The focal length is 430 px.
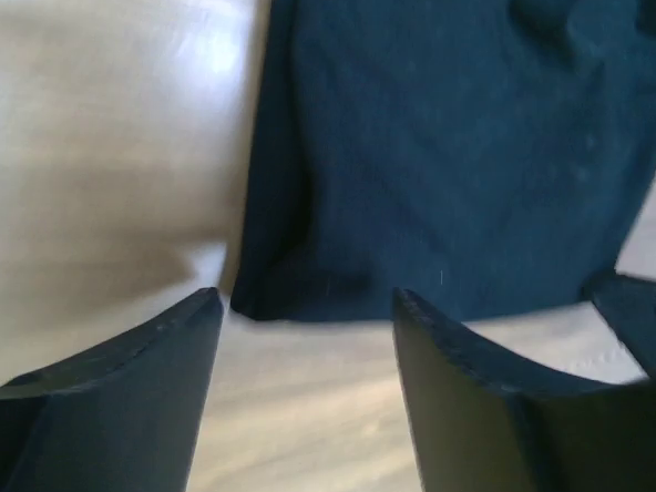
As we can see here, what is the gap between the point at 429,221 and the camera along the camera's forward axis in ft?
0.64

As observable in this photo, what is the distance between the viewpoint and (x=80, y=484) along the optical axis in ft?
0.22

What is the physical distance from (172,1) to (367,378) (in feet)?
0.61

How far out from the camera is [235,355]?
0.18 m

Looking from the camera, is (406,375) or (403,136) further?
(403,136)

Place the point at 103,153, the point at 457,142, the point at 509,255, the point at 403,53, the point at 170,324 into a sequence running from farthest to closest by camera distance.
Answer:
1. the point at 509,255
2. the point at 457,142
3. the point at 403,53
4. the point at 103,153
5. the point at 170,324

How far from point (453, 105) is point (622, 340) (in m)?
0.16

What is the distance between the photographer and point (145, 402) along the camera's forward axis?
0.09 m

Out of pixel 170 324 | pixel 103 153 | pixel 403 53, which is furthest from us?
pixel 403 53

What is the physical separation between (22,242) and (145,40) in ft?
0.23

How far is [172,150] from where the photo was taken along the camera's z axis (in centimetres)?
13.7

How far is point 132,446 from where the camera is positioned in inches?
3.21

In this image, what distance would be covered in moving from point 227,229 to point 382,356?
11.6 centimetres

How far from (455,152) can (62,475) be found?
0.18 m

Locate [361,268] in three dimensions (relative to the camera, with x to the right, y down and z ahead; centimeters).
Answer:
(1.4, 1.0, 18.3)

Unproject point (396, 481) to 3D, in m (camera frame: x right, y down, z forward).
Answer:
(0.045, 0.156, 0.285)

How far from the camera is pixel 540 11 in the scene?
0.18 metres

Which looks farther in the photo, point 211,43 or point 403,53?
point 403,53

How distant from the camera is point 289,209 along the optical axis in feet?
0.54

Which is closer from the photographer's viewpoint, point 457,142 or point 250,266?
point 250,266

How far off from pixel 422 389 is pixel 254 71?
109mm

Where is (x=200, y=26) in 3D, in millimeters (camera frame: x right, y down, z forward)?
(-38, -65, 128)

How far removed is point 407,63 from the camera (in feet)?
0.53
